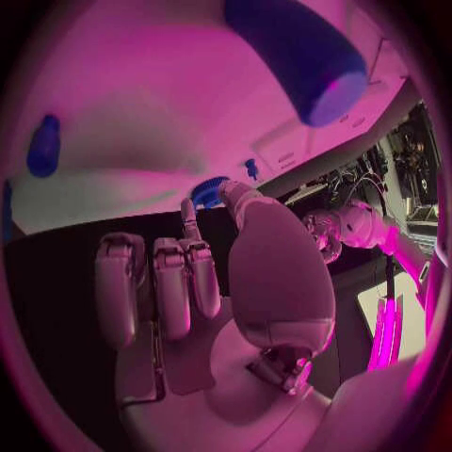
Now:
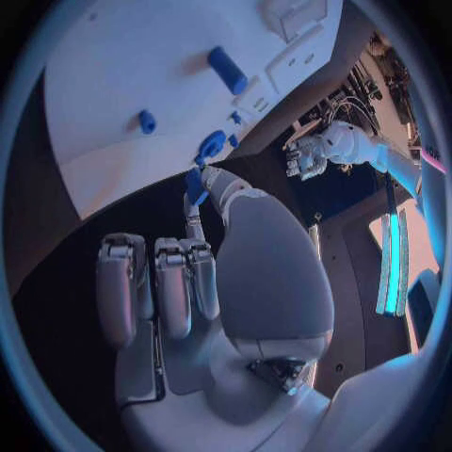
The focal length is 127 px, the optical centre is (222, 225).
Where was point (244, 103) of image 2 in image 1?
[268, 151]
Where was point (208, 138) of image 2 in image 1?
[208, 183]
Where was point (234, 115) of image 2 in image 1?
[249, 163]
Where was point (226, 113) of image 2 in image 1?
[240, 156]
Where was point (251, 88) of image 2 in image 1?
[284, 136]
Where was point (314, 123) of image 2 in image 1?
[319, 188]
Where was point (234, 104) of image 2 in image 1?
[255, 149]
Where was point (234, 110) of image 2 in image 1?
[251, 156]
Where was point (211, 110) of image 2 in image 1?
[218, 146]
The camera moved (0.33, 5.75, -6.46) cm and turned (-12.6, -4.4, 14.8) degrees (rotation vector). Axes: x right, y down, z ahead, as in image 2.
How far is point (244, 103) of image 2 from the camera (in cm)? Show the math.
Same point in image 1: (268, 151)
Lens distortion: too large to triangulate
Estimated depth ~ 16.8 cm
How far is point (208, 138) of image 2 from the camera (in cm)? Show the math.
Same point in image 1: (208, 183)
Lens distortion: too large to triangulate
Estimated depth ~ 21.3 cm
